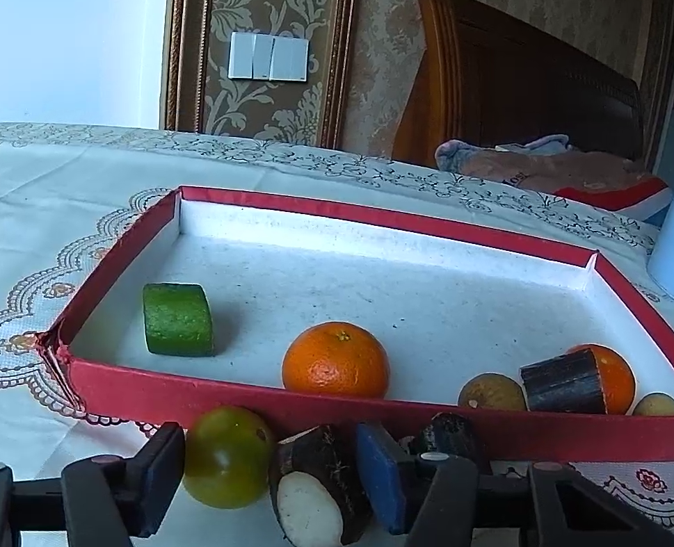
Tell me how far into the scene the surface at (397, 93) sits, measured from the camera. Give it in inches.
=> 50.3 in
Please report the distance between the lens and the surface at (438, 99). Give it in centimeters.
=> 120.2 cm
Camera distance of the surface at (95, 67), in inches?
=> 30.8 in
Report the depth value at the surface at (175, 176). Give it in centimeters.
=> 46.8 cm
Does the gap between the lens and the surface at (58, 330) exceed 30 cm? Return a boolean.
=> false
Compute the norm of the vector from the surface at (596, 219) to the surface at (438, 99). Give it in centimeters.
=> 68.9 cm
